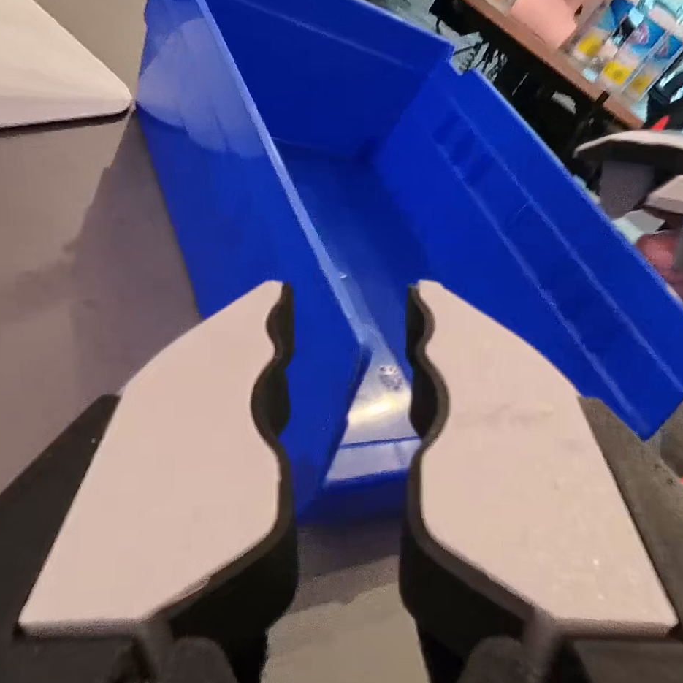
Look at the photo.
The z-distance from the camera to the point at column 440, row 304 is 11.5 cm.
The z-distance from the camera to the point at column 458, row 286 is 38.5 cm.
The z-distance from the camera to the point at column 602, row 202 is 39.9 cm.
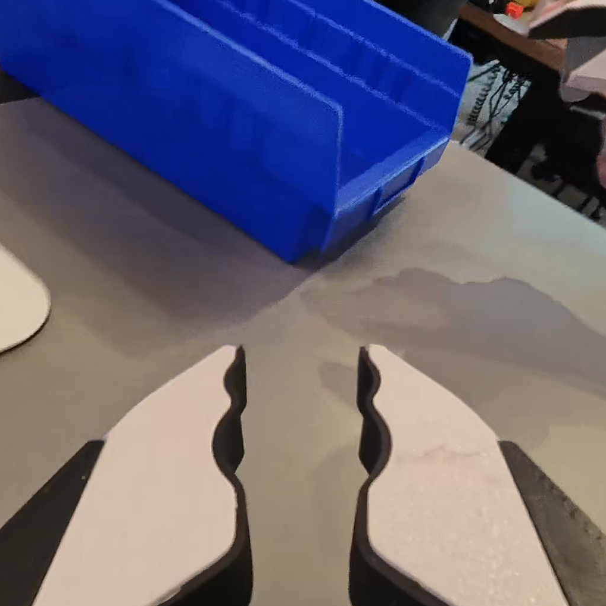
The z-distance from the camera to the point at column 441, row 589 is 5.9 cm.
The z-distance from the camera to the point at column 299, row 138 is 26.3 cm.
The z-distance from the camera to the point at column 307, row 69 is 45.0 cm.
